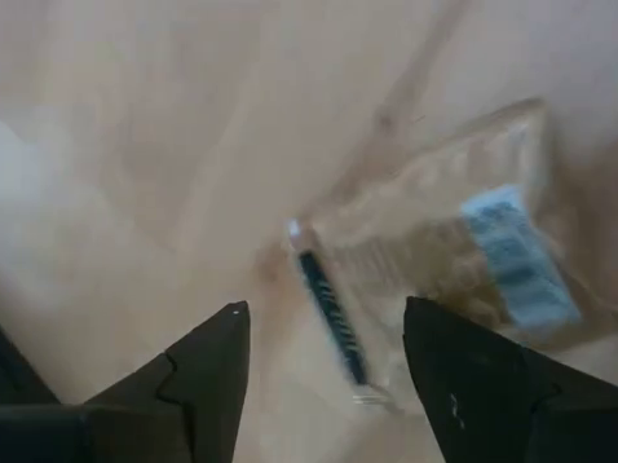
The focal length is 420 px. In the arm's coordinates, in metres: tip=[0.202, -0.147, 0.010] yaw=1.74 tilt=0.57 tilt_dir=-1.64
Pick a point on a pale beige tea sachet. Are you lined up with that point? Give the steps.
Pale beige tea sachet: pixel (450, 264)
Where the gripper would land: (354, 286)
Offset right in the picture ≈ 0.026 m
Offset up in the picture ≈ 0.012 m
Picture right, in the arm's axes = (cos(yaw), sin(yaw)) = (cos(1.74), sin(1.74)) = (-0.168, 0.986)
Picture up, in the arm's axes = (-sin(yaw), cos(yaw)) = (-0.986, -0.168)
Move = offset right · picture right + offset up · picture up = 0.026 · (-0.168, 0.986) + 0.012 · (-0.986, -0.168) = (-0.016, 0.024) m
New position = tip + move = (0.202, -0.147) + (-0.016, 0.024) = (0.186, -0.123) m
Length of the move = √((-0.016)² + 0.024²) = 0.029 m
Lined up (within 0.02 m)? 0.029 ≥ 0.02, so no
